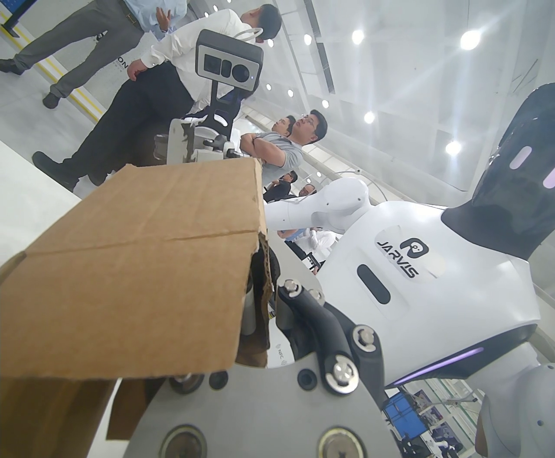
Quick one: depth of point (321, 73) in metres? -> It's about 4.7 m away.
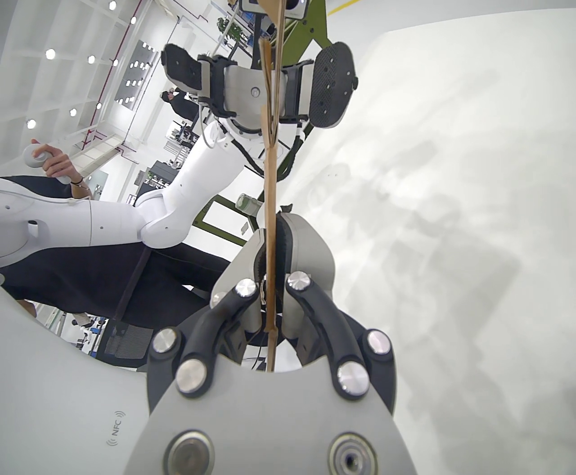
Quick one: depth of point (351, 168) in metres? -> It's about 0.4 m away.
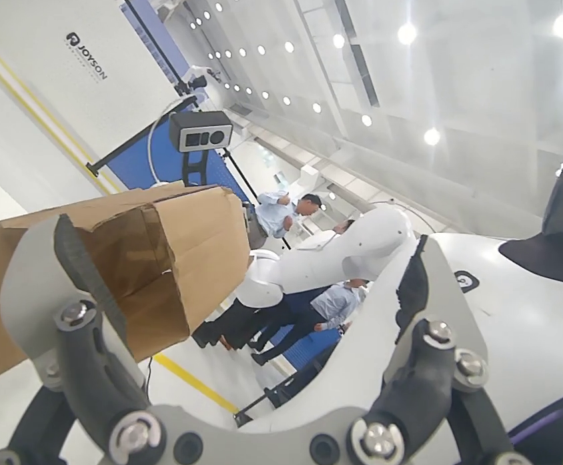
Quick one: depth of point (277, 8) in metres? -> It's about 5.8 m away.
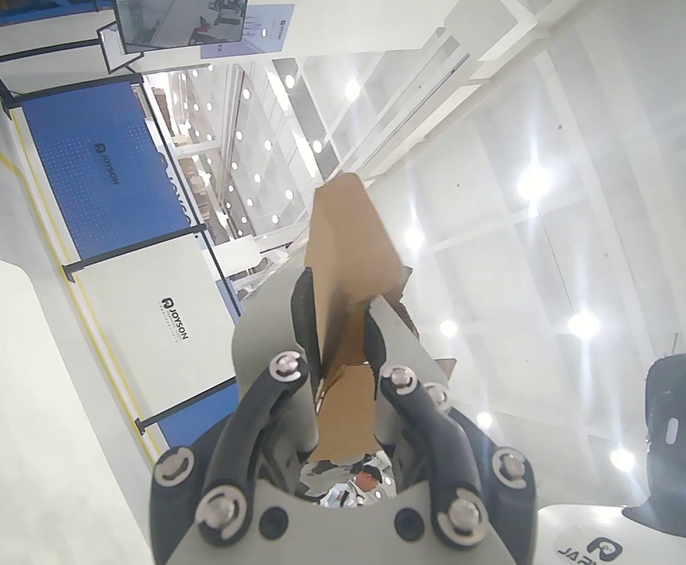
Quick one: depth of point (648, 272) in metres? -> It's about 3.4 m away.
